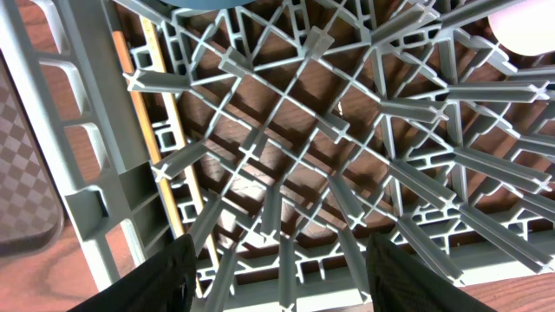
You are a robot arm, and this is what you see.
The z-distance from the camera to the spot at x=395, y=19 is 167 millimetres.
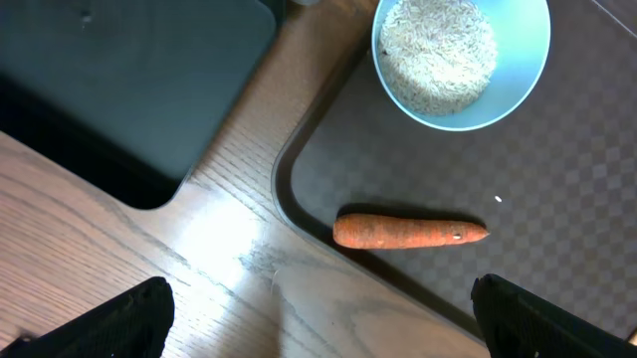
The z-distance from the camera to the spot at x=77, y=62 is 247 millimetres.
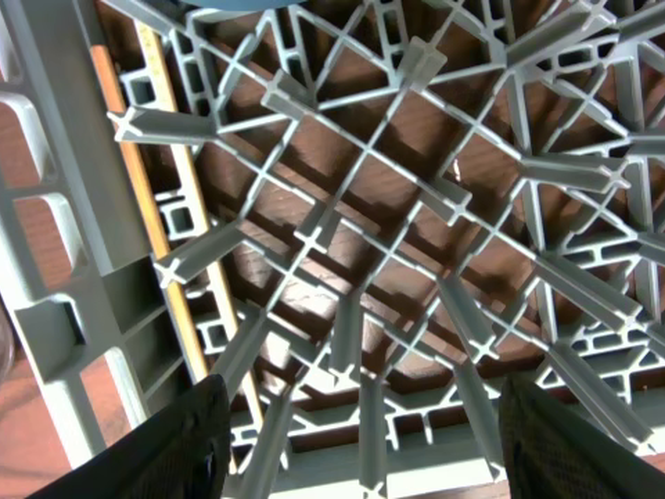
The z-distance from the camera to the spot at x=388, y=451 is 270 millimetres.
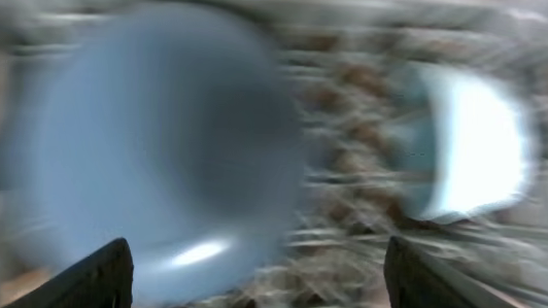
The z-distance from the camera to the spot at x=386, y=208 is 312 millimetres.
